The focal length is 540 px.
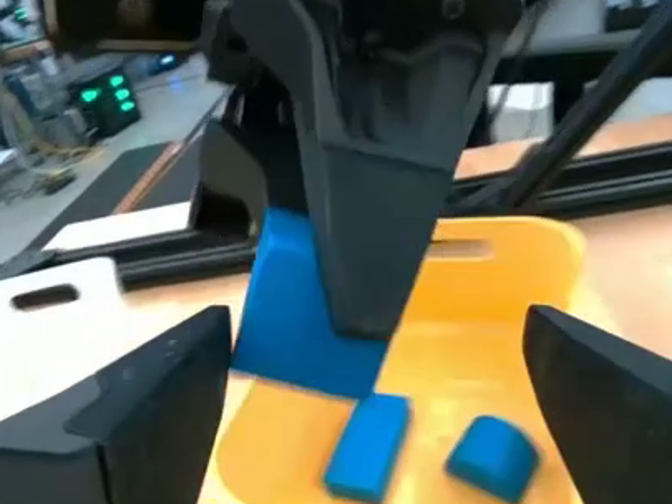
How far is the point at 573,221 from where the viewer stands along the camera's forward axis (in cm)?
42.8

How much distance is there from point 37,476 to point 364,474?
0.240 meters

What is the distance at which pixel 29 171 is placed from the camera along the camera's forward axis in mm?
3646

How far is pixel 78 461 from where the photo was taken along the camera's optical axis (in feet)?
0.177

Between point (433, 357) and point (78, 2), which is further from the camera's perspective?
point (433, 357)

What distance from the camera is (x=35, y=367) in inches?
15.77

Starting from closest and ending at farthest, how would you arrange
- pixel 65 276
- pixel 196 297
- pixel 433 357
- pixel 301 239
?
pixel 301 239, pixel 433 357, pixel 65 276, pixel 196 297

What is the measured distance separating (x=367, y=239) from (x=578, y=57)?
602mm

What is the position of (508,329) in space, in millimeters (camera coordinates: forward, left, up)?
(334, -106, -48)

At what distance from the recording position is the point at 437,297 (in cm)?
34.5

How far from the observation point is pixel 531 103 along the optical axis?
0.689m

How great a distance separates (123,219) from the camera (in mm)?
620

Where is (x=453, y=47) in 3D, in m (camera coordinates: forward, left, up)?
(0.125, -0.027, 0.048)

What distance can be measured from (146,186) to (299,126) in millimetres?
3144

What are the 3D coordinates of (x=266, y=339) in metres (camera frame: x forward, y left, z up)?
(0.111, 0.014, -0.018)

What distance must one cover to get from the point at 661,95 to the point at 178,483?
64.9 cm

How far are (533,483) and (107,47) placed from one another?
10.03 inches

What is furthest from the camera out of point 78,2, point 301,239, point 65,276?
point 65,276

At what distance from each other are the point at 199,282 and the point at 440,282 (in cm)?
23.7

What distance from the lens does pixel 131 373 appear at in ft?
0.248

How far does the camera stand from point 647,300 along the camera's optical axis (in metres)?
0.339

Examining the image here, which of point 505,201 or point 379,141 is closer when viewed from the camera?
point 379,141

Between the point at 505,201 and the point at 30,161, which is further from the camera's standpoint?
the point at 30,161
